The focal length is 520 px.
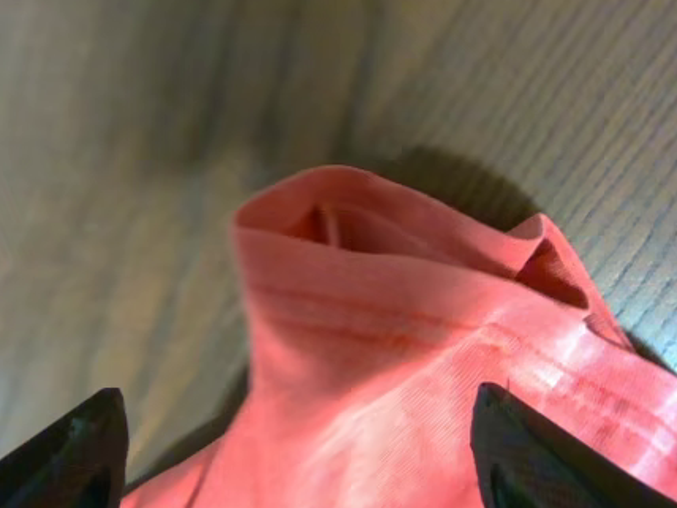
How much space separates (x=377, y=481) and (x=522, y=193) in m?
0.099

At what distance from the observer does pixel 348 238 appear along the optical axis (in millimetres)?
151

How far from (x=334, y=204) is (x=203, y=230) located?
0.151 feet

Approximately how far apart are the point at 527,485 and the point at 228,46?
0.137 metres

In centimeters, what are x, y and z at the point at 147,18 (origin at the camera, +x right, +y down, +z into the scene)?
(-6.0, -7.5, 15.5)

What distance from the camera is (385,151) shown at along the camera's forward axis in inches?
5.90

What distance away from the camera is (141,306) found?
175 mm

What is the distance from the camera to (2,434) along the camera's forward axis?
7.78 inches

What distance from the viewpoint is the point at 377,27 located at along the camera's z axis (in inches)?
5.66

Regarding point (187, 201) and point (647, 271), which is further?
point (187, 201)

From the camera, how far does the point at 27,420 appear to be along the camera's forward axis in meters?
0.194

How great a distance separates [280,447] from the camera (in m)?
0.167

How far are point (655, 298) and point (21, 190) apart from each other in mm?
205

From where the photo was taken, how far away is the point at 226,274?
0.166 metres

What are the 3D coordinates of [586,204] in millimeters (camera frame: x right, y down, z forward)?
(66, -13, 143)

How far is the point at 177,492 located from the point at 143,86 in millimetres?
144

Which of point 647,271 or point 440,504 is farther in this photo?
point 440,504

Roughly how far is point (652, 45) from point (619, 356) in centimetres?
8.1

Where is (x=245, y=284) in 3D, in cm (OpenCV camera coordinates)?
(-2.9, 0.9, 15.6)

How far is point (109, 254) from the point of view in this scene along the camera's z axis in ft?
0.569
